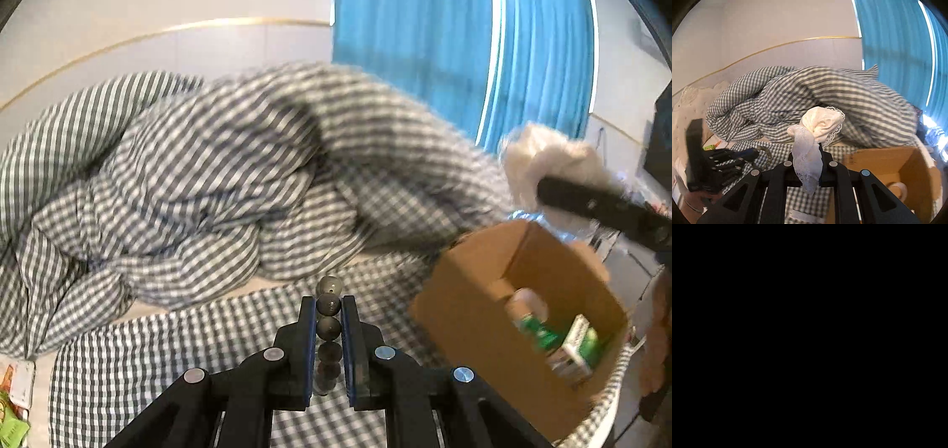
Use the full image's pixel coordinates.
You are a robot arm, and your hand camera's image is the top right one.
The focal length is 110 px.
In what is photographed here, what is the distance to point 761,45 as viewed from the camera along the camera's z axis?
1.062 metres

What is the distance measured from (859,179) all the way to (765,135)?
539mm

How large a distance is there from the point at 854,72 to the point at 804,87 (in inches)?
20.56

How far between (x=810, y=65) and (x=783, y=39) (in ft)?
1.570

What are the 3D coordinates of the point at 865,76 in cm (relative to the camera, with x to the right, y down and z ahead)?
(42.4, -29.6, 69.1)

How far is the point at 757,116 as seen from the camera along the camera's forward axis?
1.785 feet

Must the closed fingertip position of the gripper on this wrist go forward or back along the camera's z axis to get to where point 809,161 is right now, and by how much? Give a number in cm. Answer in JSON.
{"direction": "back", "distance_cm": 5.5}

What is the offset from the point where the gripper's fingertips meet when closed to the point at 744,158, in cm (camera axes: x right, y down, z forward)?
(-13.0, 4.8, 4.0)

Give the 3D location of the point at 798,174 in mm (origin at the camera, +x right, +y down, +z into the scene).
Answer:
(-9, 44, 70)

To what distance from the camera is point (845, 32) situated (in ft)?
2.853

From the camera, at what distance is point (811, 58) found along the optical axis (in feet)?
3.625

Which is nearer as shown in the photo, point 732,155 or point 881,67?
point 732,155

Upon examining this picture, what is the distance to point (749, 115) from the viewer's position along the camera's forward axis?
0.563 meters

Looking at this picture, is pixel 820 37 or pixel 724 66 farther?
pixel 724 66

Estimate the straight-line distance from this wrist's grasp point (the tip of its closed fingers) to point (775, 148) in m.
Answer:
0.436

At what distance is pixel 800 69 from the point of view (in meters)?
0.368

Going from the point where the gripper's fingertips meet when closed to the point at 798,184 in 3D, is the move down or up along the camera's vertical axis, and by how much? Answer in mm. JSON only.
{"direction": "down", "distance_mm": 17}

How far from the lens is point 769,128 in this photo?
0.542 metres

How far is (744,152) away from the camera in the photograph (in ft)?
0.611

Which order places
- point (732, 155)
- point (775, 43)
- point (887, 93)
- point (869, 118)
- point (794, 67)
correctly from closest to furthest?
point (732, 155), point (869, 118), point (887, 93), point (794, 67), point (775, 43)

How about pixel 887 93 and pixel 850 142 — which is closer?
pixel 887 93

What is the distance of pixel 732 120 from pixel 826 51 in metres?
1.126

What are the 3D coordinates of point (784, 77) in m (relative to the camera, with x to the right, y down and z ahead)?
(-0.100, -0.151, 0.392)

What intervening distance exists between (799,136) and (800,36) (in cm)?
128.4

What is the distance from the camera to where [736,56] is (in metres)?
1.145

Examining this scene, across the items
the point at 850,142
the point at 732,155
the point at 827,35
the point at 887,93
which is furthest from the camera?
the point at 827,35

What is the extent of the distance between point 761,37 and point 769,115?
1.204m
